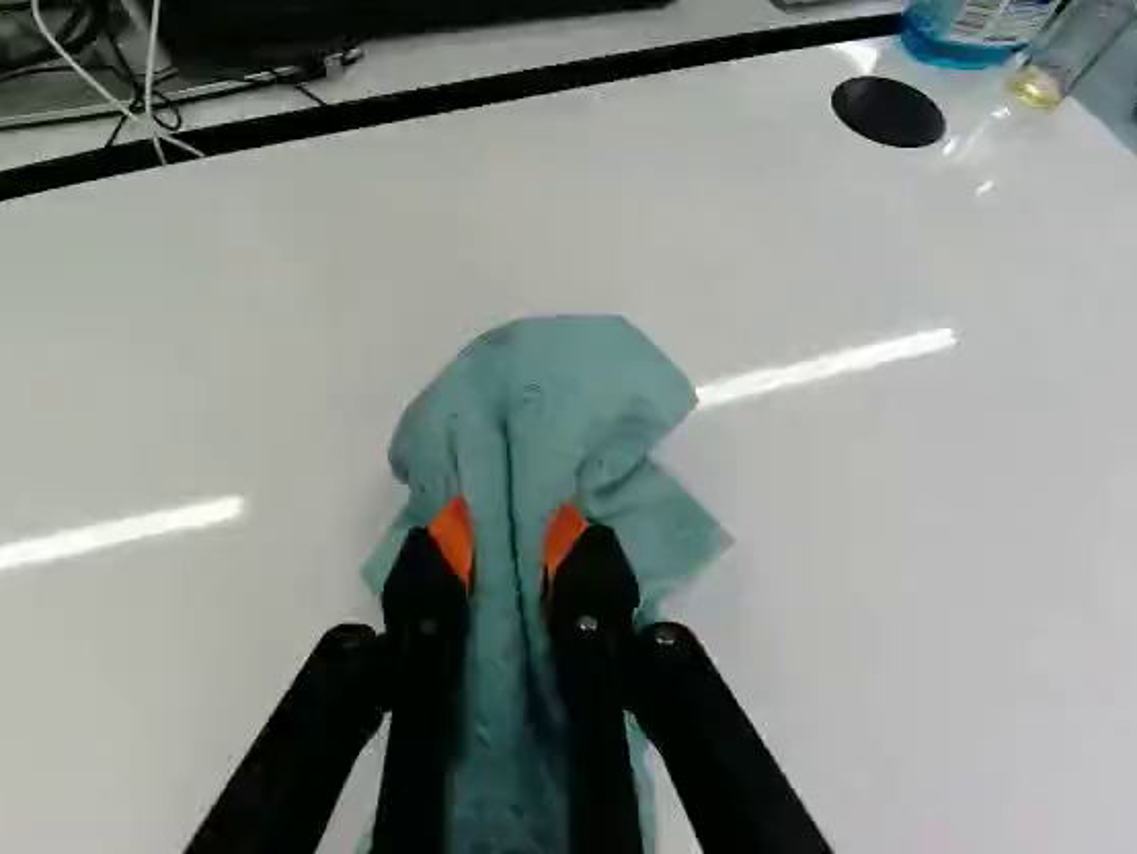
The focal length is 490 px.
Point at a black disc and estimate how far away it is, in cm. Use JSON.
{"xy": [885, 111], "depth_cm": 39.3}
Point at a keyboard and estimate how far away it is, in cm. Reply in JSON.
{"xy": [251, 11], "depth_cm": 39.7}
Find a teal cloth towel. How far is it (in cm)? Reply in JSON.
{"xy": [546, 411], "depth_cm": 14.8}
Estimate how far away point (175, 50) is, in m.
0.38
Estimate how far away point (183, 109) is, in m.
0.38
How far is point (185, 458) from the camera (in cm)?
26.7
